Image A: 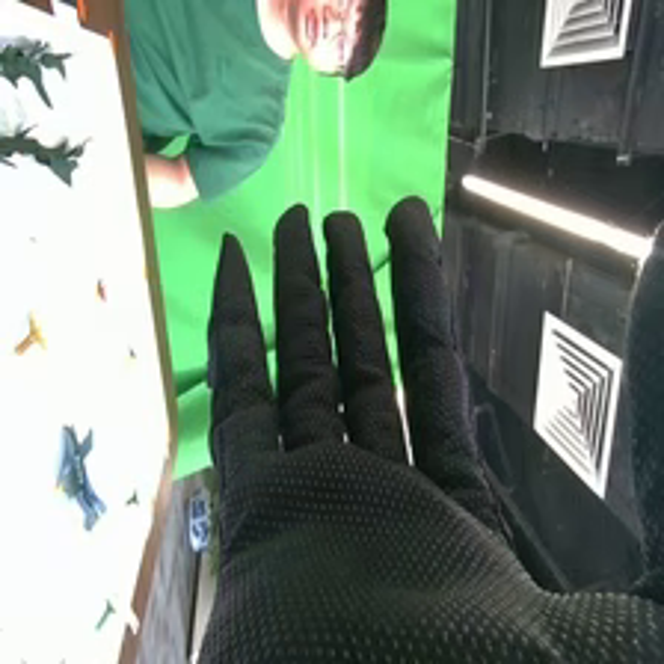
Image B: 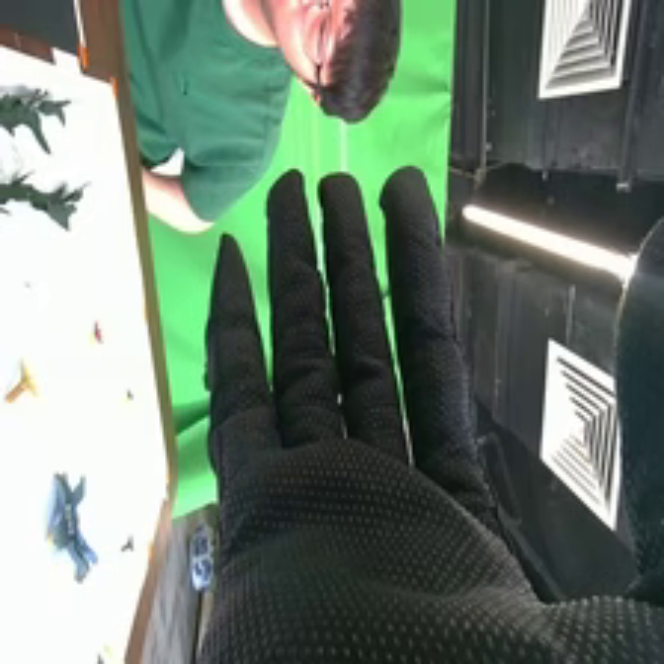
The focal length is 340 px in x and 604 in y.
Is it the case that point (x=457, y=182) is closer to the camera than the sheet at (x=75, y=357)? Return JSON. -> {"estimate": false}
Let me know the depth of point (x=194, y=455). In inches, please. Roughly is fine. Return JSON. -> {"estimate_in": 53}
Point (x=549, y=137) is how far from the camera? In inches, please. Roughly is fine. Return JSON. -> {"estimate_in": 63}
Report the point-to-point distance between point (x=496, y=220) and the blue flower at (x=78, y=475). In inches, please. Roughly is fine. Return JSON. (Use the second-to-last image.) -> {"estimate_in": 81}
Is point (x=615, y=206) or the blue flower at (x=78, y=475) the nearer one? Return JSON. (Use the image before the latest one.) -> {"estimate": "blue flower at (x=78, y=475)"}
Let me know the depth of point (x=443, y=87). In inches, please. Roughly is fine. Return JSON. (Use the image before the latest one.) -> {"estimate_in": 51}
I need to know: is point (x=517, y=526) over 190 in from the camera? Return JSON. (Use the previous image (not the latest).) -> {"estimate": false}
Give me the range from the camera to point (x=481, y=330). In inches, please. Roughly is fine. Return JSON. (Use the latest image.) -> {"estimate_in": 79}
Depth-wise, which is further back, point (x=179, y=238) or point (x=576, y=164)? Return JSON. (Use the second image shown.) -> {"estimate": "point (x=576, y=164)"}
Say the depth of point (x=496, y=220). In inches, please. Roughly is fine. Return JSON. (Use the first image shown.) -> {"estimate_in": 75}
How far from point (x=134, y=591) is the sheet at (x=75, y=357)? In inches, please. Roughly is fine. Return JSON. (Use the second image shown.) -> {"estimate_in": 6}
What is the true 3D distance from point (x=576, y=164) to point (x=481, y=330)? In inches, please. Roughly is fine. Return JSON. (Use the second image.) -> {"estimate_in": 27}
